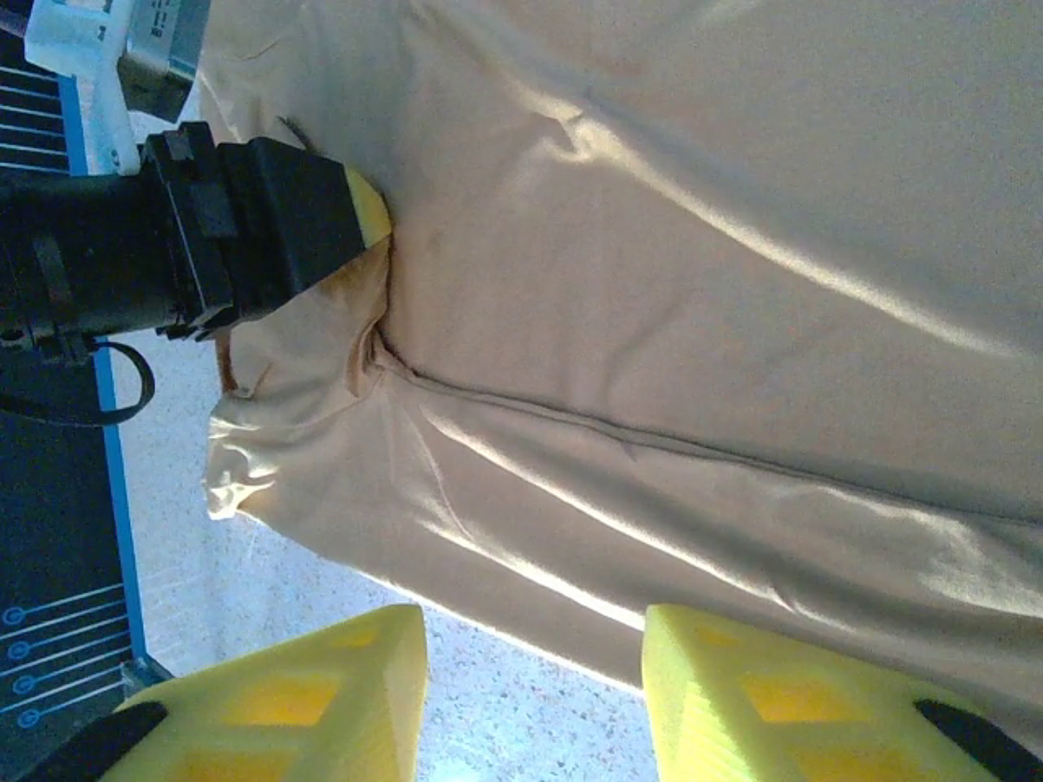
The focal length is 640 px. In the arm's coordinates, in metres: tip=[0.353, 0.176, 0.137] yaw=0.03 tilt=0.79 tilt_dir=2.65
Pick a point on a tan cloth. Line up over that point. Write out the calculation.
Tan cloth: at (704, 354)
Where the gripper would land: (812, 481)
Gap right in the picture ~ -0.034 m
Gap up in the picture ~ 0.037 m
Picture right, in the arm's axes = (cos(yaw), sin(yaw)) = (cos(0.03), sin(0.03)) = (1.000, 0.030)
Picture up, in the arm's axes = (-sin(yaw), cos(yaw)) = (-0.030, 1.000)
Move = gap right * picture right + gap up * picture up = -0.034 * (1.000, 0.030) + 0.037 * (-0.030, 1.000) = (-0.035, 0.036) m
Target = tip + move = (0.353, 0.176) + (-0.035, 0.036) = (0.318, 0.212) m
Distance to move = sqrt((-0.035)**2 + 0.036**2) = 0.050 m
Already lined up (within 0.02 m)? 0.050 >= 0.02, so no
